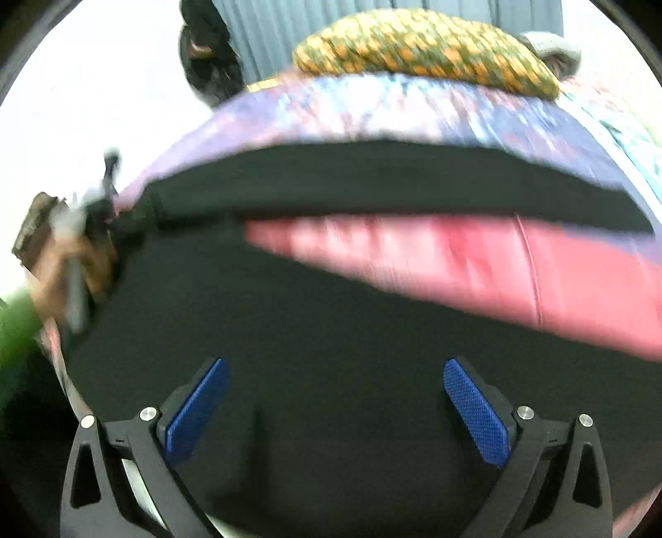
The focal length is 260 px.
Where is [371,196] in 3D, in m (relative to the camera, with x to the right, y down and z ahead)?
(0.036, -0.086, 0.236)

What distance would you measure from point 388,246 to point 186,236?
205mm

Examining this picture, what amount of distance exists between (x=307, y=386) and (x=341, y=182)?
19.9 cm

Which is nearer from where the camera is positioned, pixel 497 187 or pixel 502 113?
pixel 497 187

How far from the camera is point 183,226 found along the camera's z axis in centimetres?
24.9

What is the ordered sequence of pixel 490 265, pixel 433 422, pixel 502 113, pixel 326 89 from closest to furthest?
1. pixel 433 422
2. pixel 490 265
3. pixel 502 113
4. pixel 326 89

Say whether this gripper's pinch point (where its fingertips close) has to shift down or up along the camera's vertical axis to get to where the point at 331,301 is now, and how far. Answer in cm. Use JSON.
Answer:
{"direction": "up", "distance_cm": 2.5}

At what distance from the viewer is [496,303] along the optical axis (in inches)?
6.13

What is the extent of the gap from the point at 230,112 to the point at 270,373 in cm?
82.2

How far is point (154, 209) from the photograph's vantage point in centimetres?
26.5

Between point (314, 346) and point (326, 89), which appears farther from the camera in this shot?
point (326, 89)

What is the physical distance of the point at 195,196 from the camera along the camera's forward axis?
0.27 metres

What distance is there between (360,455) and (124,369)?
0.688ft

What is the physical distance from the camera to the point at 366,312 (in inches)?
6.32

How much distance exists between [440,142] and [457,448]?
1.176 feet

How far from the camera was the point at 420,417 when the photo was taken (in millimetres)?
119

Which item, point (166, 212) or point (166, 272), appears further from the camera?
point (166, 212)

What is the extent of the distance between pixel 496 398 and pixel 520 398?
6.8cm

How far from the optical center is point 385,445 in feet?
0.37

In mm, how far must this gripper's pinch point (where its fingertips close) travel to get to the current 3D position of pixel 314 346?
27

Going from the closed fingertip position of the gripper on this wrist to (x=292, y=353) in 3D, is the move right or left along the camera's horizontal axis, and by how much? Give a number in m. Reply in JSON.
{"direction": "left", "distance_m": 0.027}

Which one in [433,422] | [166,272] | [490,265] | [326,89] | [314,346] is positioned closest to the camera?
[433,422]

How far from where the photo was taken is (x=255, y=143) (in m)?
0.40

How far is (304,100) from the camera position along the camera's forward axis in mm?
525

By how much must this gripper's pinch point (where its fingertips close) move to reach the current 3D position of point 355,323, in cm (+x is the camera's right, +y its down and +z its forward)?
(1.2, -1.2, 2.8)

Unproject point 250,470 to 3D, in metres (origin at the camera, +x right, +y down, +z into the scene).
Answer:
(-0.049, 0.108, 0.113)

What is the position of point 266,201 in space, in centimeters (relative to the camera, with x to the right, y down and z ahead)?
(-6.9, -8.3, 24.1)
